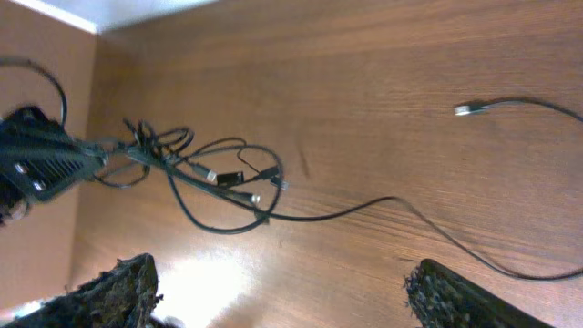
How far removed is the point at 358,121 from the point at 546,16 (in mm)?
253

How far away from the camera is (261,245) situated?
542 mm

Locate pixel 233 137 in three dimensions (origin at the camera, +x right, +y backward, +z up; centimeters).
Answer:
(-11.1, -59.5, 5.3)

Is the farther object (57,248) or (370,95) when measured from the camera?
(57,248)

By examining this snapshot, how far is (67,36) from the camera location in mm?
857

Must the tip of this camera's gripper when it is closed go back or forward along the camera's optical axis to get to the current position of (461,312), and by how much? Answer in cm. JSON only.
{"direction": "back", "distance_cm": 2.4}

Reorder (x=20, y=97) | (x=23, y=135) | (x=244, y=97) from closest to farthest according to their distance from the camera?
1. (x=23, y=135)
2. (x=244, y=97)
3. (x=20, y=97)

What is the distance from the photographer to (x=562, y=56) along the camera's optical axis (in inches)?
13.40

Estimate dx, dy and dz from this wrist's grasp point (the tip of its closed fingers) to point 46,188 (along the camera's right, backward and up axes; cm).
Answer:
(-21.0, -15.9, 1.3)

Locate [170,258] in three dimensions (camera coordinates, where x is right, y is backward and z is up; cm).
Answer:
(-26.9, -67.1, -21.7)

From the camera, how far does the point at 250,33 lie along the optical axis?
590 mm

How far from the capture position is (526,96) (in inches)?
13.95

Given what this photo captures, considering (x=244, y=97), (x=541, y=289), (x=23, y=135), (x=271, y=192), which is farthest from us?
(x=244, y=97)

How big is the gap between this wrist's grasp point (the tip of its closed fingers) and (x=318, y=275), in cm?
41.7

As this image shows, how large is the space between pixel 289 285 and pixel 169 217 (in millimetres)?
336

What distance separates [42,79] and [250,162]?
0.703 m

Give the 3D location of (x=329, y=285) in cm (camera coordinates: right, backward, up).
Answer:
(6.4, -47.0, -19.5)

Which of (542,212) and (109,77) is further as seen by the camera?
(109,77)

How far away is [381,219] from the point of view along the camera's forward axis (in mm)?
434

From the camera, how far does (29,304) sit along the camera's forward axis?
0.835 m

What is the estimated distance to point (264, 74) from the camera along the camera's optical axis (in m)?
0.564

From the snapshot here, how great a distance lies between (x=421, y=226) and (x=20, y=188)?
444 millimetres

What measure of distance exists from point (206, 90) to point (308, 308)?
0.479 metres

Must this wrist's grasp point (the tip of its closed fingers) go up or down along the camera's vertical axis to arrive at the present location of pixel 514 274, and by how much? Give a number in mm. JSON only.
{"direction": "down", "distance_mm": 98}

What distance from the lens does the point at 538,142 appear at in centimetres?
34.6

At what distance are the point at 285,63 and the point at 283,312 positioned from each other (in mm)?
443

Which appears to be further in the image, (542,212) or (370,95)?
(370,95)
